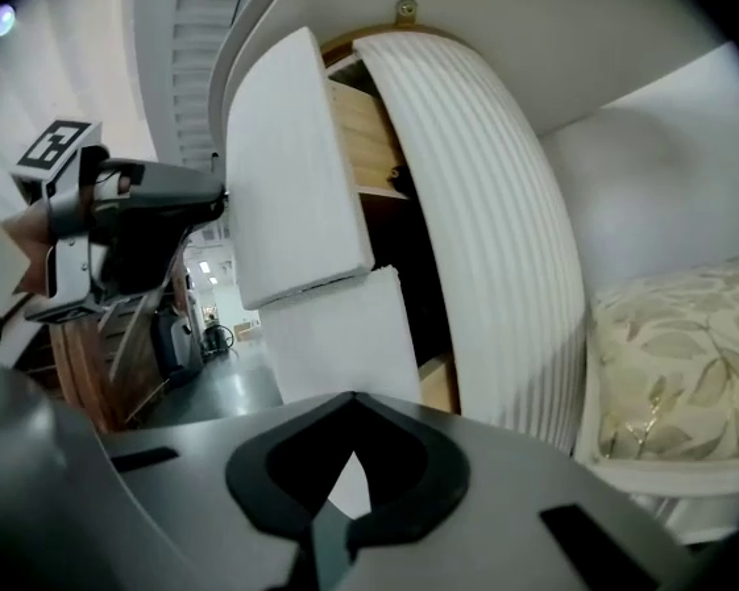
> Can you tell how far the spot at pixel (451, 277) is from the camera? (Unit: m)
0.110 m.
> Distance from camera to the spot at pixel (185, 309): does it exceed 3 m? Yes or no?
No.
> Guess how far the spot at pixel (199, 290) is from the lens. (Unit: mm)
3195 mm.
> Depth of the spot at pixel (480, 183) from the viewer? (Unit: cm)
10.8 cm.
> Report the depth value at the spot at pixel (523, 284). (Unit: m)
0.112 m.
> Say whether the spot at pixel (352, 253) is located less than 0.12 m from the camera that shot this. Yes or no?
Yes.
